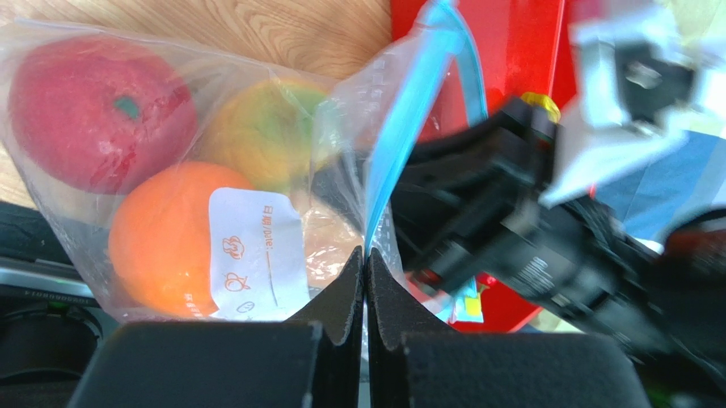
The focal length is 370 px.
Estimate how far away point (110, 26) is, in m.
0.21
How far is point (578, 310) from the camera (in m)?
0.18
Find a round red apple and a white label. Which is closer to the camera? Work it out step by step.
Round red apple: at (102, 108), depth ≈ 20.2 cm
White label: at (258, 276), depth ≈ 17.3 cm
Depths: 17.3 < 20.2
Answer: white label
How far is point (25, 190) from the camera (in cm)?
21.0
